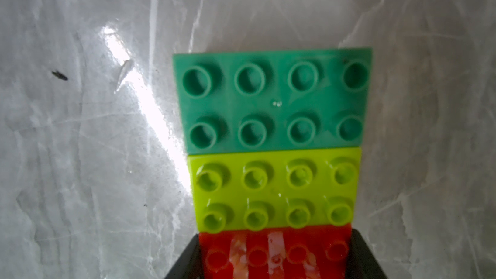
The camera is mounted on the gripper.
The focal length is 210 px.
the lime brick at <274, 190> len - 5.9 centimetres
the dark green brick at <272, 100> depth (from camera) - 6.4 centimetres
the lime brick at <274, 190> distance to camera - 7.3 centimetres
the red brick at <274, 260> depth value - 8.2 centimetres
